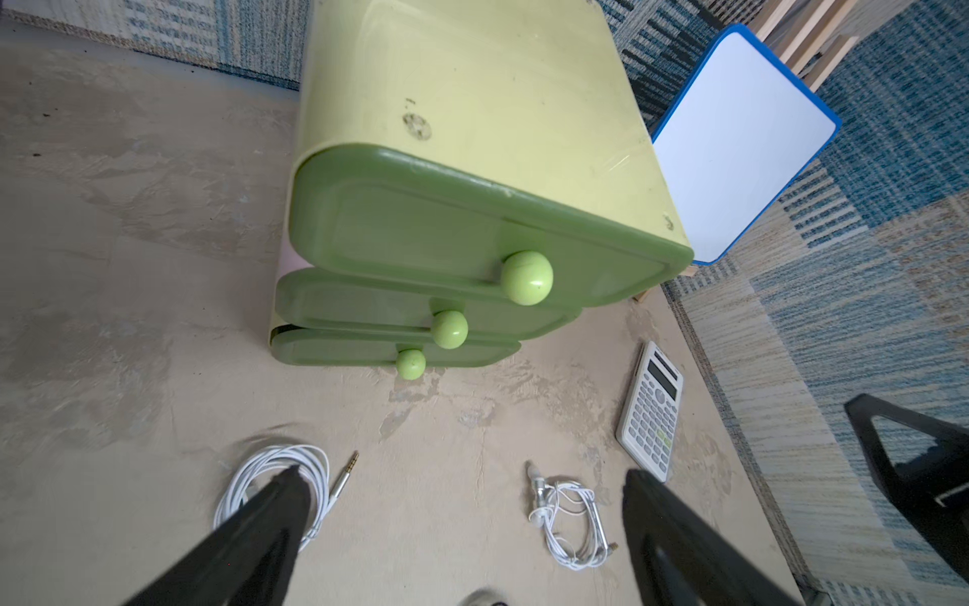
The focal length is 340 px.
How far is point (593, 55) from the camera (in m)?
0.20
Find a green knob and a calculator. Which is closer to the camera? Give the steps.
Green knob: pixel (526, 272), depth: about 14.8 cm
Calculator: pixel (651, 413), depth: about 43.5 cm
Depths: 14.8 < 43.5
Closer to the camera: green knob
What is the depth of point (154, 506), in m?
0.20
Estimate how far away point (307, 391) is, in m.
0.26
